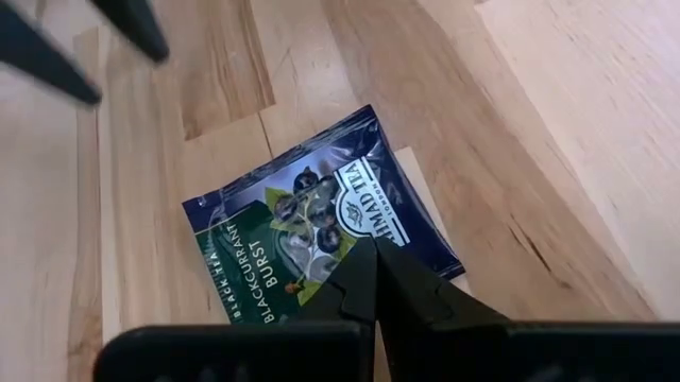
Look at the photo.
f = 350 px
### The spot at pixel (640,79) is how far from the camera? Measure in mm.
132

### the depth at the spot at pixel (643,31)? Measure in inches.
5.4

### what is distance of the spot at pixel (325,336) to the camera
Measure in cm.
3.5

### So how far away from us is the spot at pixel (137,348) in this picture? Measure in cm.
3.5

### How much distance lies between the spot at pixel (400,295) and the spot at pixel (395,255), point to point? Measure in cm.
1.7

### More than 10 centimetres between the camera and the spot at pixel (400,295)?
no

